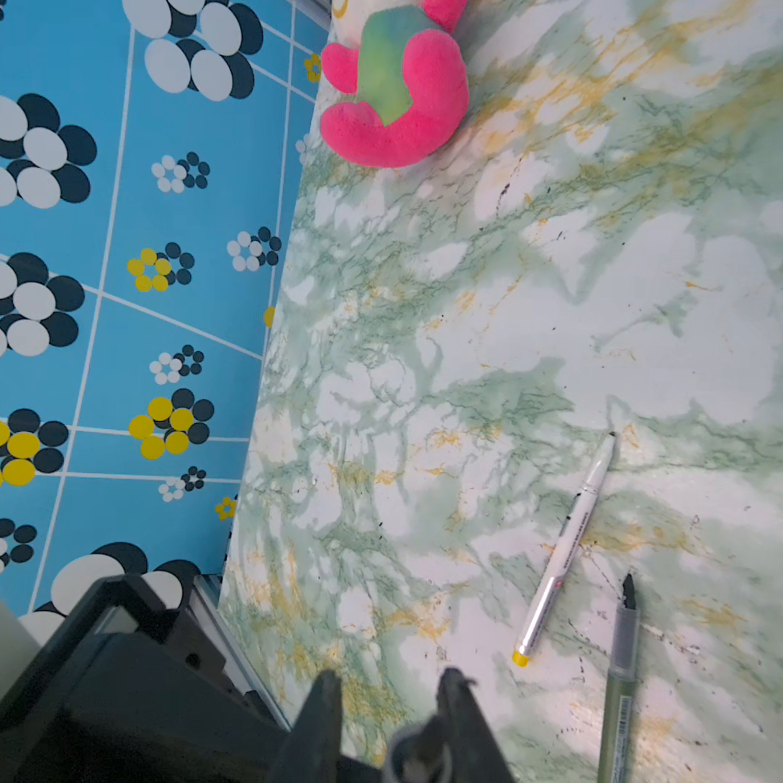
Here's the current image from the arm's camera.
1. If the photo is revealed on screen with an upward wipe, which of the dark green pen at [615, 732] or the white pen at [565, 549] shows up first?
the dark green pen
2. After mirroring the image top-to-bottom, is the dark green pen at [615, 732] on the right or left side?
right
